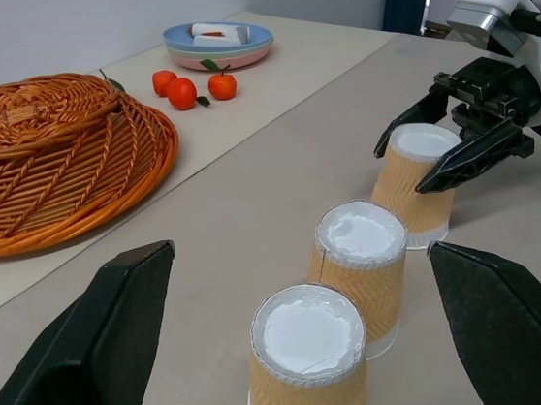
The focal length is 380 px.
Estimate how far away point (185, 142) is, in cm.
46.2
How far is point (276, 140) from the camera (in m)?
0.453
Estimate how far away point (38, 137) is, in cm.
33.5
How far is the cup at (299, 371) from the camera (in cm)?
17.3
